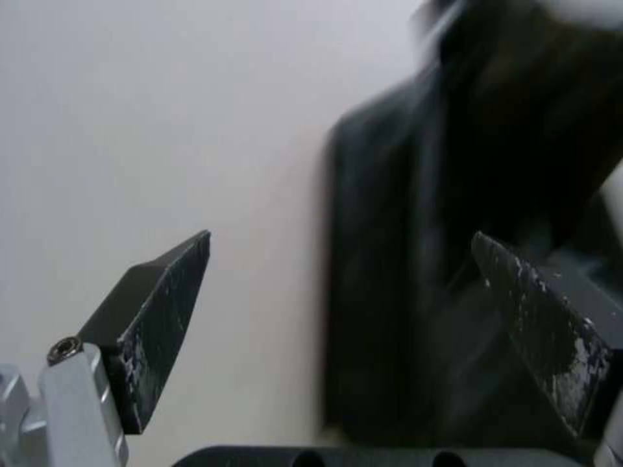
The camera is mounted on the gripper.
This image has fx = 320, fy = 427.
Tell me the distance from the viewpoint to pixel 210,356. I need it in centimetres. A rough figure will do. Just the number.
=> 38
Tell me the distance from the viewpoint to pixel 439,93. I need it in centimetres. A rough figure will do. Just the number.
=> 38
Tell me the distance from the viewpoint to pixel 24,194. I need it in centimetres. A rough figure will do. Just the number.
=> 38
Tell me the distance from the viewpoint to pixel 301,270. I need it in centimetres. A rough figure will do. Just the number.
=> 39
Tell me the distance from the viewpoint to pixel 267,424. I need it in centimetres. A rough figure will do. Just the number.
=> 39
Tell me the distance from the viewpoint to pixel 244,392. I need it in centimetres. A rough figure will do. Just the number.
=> 39
